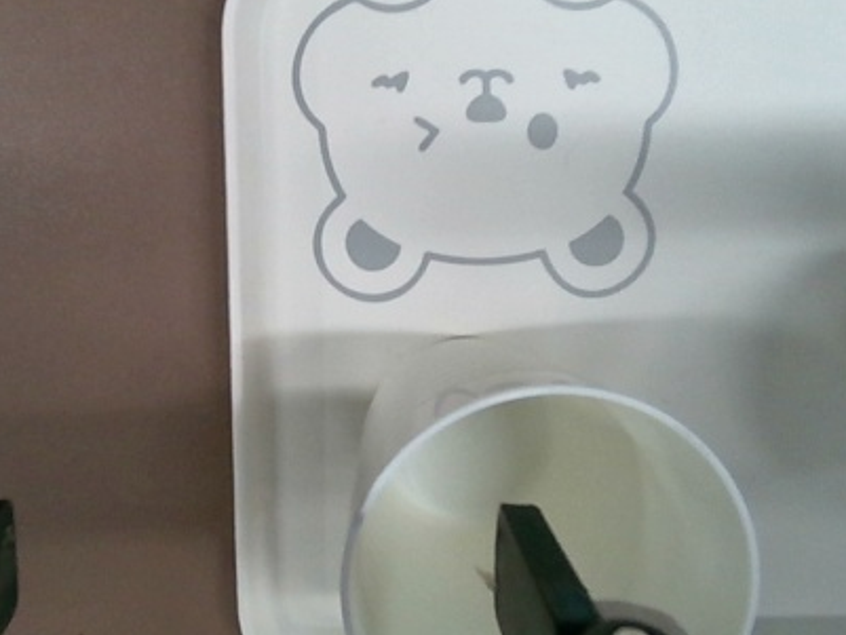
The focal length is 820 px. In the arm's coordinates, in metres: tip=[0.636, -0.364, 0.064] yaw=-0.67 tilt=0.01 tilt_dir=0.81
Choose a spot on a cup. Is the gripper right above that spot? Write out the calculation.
Cup: at (617, 505)
Going straight down, the gripper lands at: (269, 443)
Error right in the image ~ 0.088 m
Error up in the image ~ -0.008 m
Image right, in the arm's axes = (cos(yaw), sin(yaw)) = (cos(-0.67), sin(-0.67)) = (0.784, -0.621)
Image up, in the arm's axes = (-sin(yaw), cos(yaw)) = (0.621, 0.784)
Move = error right * image right + error up * image up = 0.088 * (0.784, -0.621) + (-0.008) * (0.621, 0.784) = (0.064, -0.061) m
Goal = tip + move = (0.636, -0.364) + (0.064, -0.061) = (0.700, -0.425) m
Distance to move = sqrt(0.064**2 + (-0.061)**2) = 0.088 m
Lined up (within 0.02 m)? 0.088 >= 0.02, so no
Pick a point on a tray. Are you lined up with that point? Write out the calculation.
Tray: at (806, 144)
Going straight down, the gripper lands at: (269, 443)
Error right in the image ~ 0.148 m
Error up in the image ~ 0.082 m
Image right, in the arm's axes = (cos(yaw), sin(yaw)) = (cos(-0.67), sin(-0.67)) = (0.784, -0.621)
Image up, in the arm's axes = (-sin(yaw), cos(yaw)) = (0.621, 0.784)
Move = error right * image right + error up * image up = 0.148 * (0.784, -0.621) + 0.082 * (0.621, 0.784) = (0.167, -0.028) m
Goal = tip + move = (0.636, -0.364) + (0.167, -0.028) = (0.803, -0.392) m
Distance to move = sqrt(0.167**2 + (-0.028)**2) = 0.169 m
Lined up (within 0.02 m)? 0.169 >= 0.02, so no
